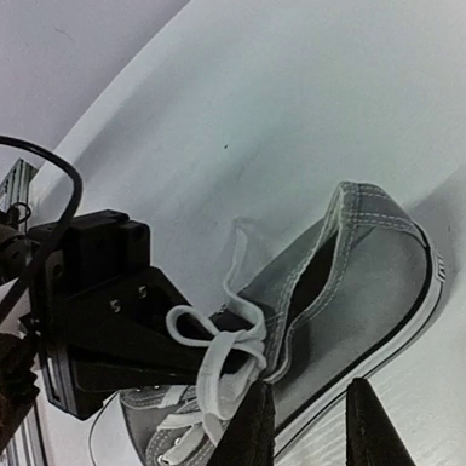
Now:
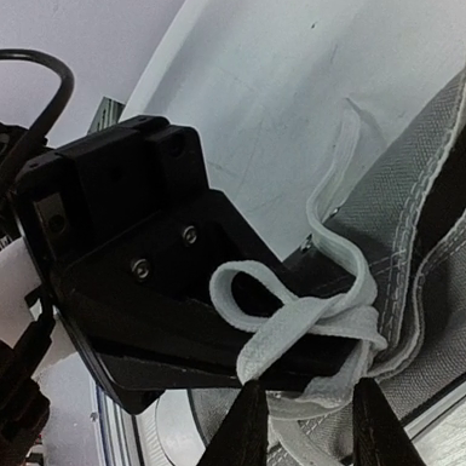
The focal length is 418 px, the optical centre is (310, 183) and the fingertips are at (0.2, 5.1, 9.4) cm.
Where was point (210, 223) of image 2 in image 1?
[155, 286]
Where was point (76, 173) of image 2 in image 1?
[78, 240]
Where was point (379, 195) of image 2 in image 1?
[269, 281]
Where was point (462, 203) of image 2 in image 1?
[318, 289]
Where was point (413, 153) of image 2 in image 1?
[290, 259]
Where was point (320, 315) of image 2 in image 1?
[235, 339]
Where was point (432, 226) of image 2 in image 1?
[300, 301]
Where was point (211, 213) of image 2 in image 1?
[155, 281]
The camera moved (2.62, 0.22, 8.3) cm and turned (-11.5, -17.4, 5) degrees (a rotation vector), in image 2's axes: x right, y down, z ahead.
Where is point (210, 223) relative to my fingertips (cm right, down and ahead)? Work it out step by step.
Same point in image 1: (155, 286)
Lens distortion: too large to triangulate
Depth by eye ≈ 13.8 cm
Right of the camera = (x - centre x) × depth / focal length = (210 - 310) × 13.8 / 418 = -3.3 cm
Down from the camera = (y - centre y) × depth / focal length = (223 - 183) × 13.8 / 418 = 1.3 cm
Offset = (right, down, depth) - fingertips = (-3.3, 1.3, 13.8) - (0.2, 5.1, 9.4) = (-3.5, -3.8, 4.4) cm
Would closing now pinch that exact spot? no
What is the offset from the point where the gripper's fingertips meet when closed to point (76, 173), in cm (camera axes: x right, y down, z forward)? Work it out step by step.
Same point in image 1: (78, 240)
Lens distortion: large, but it mostly cancels out here
Without the rotation = (78, 240) rotated by (11.5, 17.4, -5) degrees = (227, 166)
Parallax in x = 227 - 76 = 151 px
Pixels from centre = 227 - 310 = -83 px
Depth = (focal length × move right - pixels from centre × move ahead) / parallax = (418 × 2.62 - (-83) × 8.3) / 151 = (1095.16 - (-688.9)) / 151 = 1784.06 / 151 = 11.8 cm
Right of the camera ≈ -7.3 cm
Down from the camera ≈ -0.3 cm
Offset = (right, down, depth) - fingertips = (-7.3, -0.3, 11.8) - (0.2, 5.1, 9.4) = (-7.5, -5.4, 2.4) cm
Would closing now pinch that exact spot? no
